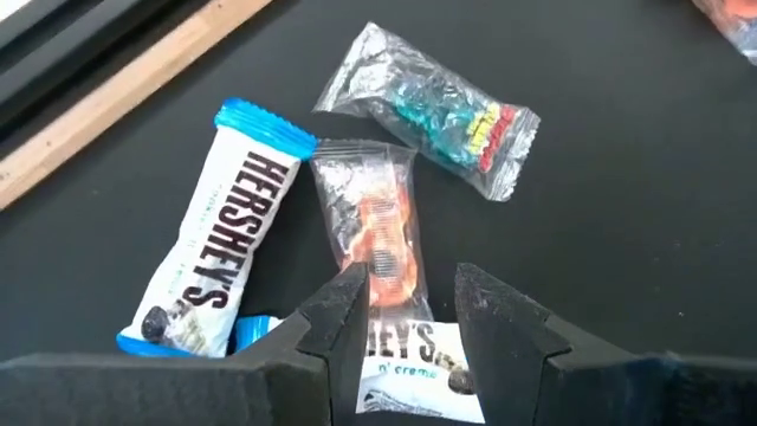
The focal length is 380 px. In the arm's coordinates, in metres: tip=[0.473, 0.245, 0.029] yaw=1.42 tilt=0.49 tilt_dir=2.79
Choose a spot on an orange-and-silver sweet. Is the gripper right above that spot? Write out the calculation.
Orange-and-silver sweet: pixel (377, 231)
Where the gripper would land: (403, 280)
Gap right in the image ≈ -0.009 m
Gap up in the image ≈ 0.017 m
Image right, in the arm's axes = (cos(yaw), sin(yaw)) = (cos(1.42), sin(1.42)) = (0.150, 0.989)
Image up, in the arm's axes = (-sin(yaw), cos(yaw)) = (-0.989, 0.150)
Move = gap right × image right + gap up × image up = -0.009 × (0.150, 0.989) + 0.017 × (-0.989, 0.150) = (-0.018, -0.006) m
Goal = tip + move = (0.473, 0.245) + (-0.018, -0.006) = (0.455, 0.239) m
Length of the move = √((-0.018)² + (-0.006)²) = 0.019 m
Lined up (within 0.02 m)? 0.019 < 0.02, so yes
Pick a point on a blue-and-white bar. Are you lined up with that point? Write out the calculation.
Blue-and-white bar: pixel (225, 260)
Where the gripper would land: (403, 280)
Gap right in the image ≈ -0.058 m
Gap up in the image ≈ 0.006 m
Image right, in the arm's axes = (cos(yaw), sin(yaw)) = (cos(1.42), sin(1.42)) = (0.150, 0.989)
Image up, in the arm's axes = (-sin(yaw), cos(yaw)) = (-0.989, 0.150)
Move = gap right × image right + gap up × image up = -0.058 × (0.150, 0.989) + 0.006 × (-0.989, 0.150) = (-0.015, -0.056) m
Goal = tip + move = (0.473, 0.245) + (-0.015, -0.056) = (0.458, 0.189) m
Length of the move = √((-0.015)² + (-0.056)²) = 0.058 m
Lined up (within 0.02 m)? 0.058 ≥ 0.02, so no
